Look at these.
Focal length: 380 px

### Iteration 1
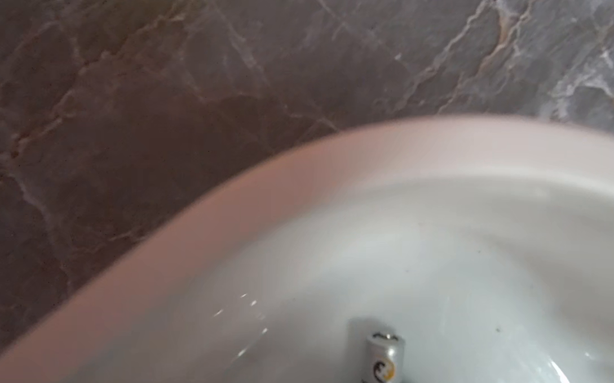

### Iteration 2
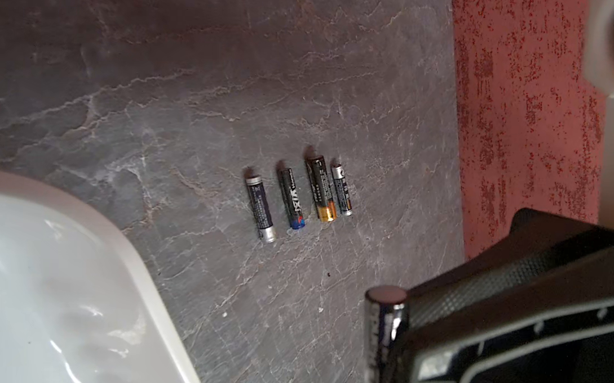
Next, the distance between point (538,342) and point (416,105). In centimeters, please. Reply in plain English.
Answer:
42.0 centimetres
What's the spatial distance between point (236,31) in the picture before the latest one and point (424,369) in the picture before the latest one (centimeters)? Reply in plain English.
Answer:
Close to 9.8 centimetres.
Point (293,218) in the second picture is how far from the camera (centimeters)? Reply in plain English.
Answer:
That's 28.5 centimetres.
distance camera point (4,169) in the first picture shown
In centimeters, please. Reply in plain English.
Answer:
I'd estimate 12.3 centimetres.
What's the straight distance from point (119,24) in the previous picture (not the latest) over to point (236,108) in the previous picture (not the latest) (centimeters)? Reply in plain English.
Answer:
Straight line: 3.9 centimetres.
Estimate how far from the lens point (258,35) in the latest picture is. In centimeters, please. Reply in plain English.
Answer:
Looks like 27.2 centimetres.
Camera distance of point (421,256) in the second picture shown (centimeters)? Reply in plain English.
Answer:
That's 47.2 centimetres.
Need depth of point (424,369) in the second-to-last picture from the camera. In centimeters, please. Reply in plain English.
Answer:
Somewhere near 9.1 centimetres.
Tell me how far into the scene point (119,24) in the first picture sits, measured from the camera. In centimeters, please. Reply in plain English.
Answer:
Roughly 11.9 centimetres.
